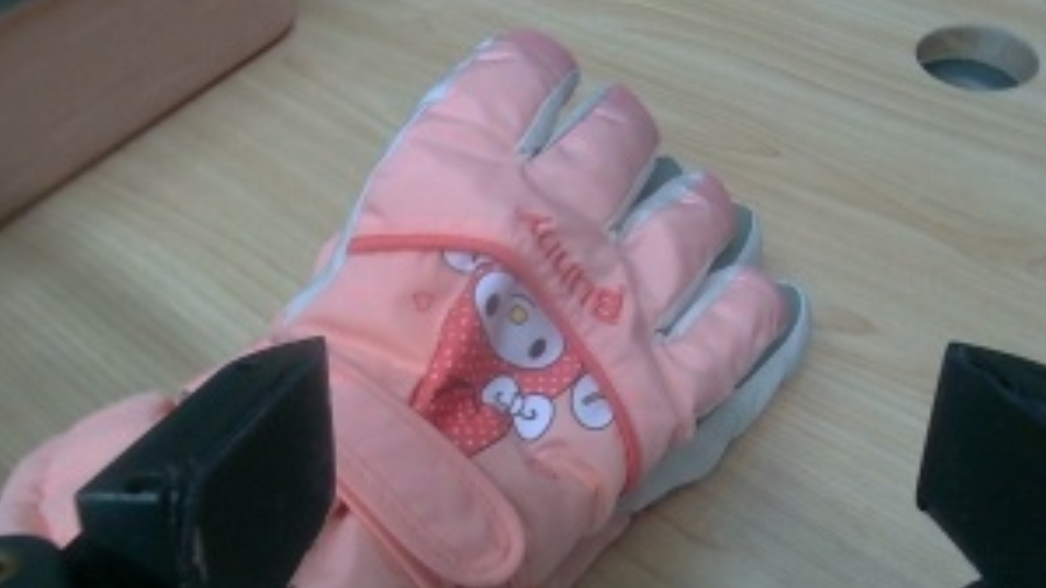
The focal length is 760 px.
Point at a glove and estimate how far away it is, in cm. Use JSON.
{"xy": [540, 302], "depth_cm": 17.1}
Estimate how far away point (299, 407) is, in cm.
8.5
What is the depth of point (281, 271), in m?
0.293
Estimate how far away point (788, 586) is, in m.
0.204
